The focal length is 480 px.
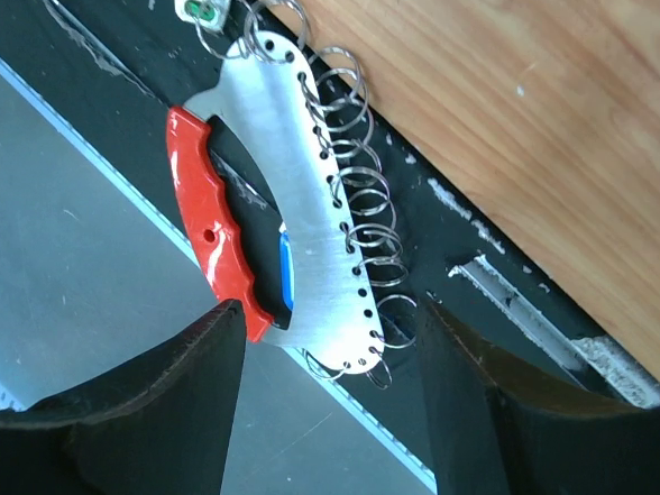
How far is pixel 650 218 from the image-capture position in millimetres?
156

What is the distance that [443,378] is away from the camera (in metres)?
0.107

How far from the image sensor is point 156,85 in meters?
0.219

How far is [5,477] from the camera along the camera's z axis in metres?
0.046

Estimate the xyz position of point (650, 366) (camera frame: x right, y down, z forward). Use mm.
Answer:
(120, 45, 179)

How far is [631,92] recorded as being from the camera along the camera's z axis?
14.3cm

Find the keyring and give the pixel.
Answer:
(309, 205)

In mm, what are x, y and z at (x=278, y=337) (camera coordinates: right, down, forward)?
(-25, 45, 240)

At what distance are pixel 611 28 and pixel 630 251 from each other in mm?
73

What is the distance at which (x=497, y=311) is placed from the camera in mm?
195

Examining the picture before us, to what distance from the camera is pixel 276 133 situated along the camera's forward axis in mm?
195

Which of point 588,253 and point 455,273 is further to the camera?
point 455,273

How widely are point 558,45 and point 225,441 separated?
0.149 meters

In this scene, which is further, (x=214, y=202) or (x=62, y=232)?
(x=62, y=232)

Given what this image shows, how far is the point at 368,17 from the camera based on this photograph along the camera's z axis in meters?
0.167

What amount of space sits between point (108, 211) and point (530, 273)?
0.223m

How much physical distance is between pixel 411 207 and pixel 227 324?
9.7 cm

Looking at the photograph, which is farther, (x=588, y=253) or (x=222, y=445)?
(x=588, y=253)
